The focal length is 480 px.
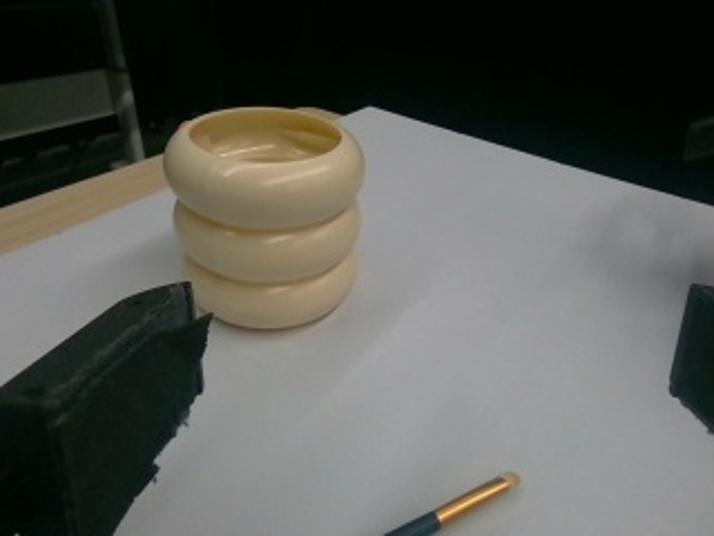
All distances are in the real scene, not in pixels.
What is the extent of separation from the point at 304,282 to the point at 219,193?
65 millimetres

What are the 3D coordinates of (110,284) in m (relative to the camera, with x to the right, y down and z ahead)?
(-0.148, 0.010, 0.301)

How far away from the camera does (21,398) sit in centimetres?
5.6

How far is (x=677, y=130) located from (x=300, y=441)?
522 mm

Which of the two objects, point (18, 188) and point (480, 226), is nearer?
point (480, 226)

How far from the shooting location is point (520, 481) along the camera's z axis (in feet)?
0.688

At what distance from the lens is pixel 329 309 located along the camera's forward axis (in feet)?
0.927

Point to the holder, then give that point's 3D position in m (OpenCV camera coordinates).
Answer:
(266, 213), at (-0.042, -0.026, 0.229)

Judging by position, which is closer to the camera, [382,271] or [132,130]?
[382,271]

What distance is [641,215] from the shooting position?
0.438 m

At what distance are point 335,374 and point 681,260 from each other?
0.310 m

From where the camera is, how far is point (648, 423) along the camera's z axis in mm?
240

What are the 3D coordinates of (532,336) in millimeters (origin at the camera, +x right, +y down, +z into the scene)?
(108, 42, 290)

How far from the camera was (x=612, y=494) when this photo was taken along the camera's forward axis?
207 millimetres

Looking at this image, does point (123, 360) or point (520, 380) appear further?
point (520, 380)

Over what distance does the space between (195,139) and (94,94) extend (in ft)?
5.487

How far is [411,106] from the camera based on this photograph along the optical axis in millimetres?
712

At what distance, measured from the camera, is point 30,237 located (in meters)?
0.368
